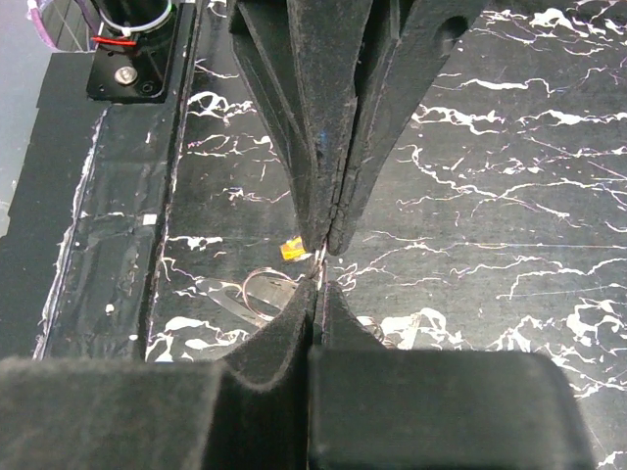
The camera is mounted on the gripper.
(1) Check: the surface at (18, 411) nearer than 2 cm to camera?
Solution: No
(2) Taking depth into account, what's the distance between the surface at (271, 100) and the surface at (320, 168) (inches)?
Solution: 1.4 in
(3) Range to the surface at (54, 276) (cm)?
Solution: 33.0 cm
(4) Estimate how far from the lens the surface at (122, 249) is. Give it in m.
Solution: 0.341 m
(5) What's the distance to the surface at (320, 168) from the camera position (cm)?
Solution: 11.8 cm
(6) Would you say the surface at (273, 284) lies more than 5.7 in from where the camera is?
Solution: Yes
